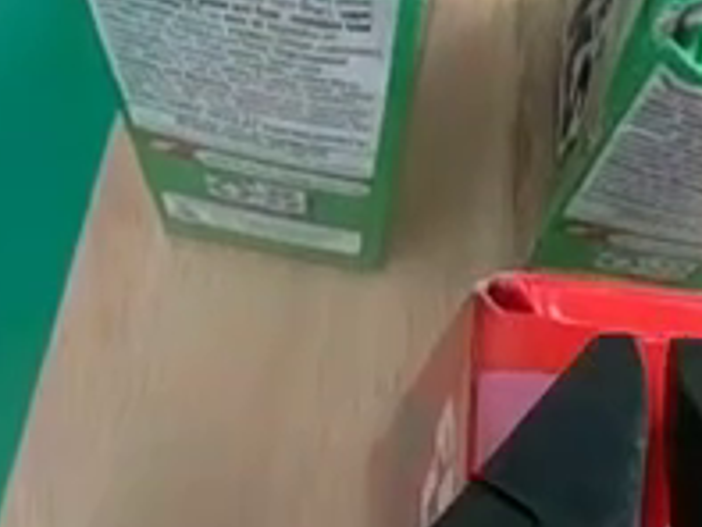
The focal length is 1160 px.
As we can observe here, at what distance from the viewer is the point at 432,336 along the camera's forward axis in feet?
0.769

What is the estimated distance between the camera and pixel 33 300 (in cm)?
38.5

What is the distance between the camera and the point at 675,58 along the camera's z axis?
4.90 inches

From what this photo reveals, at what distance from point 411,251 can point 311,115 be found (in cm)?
8.3

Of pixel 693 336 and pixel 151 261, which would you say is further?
pixel 151 261

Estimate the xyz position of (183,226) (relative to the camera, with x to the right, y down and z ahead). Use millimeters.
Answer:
(-30, -7, 228)

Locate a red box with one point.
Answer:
(554, 332)

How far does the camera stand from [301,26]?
137mm

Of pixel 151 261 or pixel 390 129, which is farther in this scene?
pixel 151 261

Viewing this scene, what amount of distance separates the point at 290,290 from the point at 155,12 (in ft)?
0.333

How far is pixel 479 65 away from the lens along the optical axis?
252 mm

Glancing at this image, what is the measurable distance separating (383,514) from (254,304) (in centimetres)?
4.8

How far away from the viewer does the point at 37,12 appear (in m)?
0.412

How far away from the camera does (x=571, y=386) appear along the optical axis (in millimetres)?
91

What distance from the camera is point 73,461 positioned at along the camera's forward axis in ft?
0.743

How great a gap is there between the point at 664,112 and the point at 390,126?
0.041 m

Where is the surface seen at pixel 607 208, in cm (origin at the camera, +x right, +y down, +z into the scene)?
(3.9, -0.8, 17.2)

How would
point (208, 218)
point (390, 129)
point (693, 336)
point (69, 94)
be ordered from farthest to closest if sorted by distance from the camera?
1. point (69, 94)
2. point (208, 218)
3. point (390, 129)
4. point (693, 336)
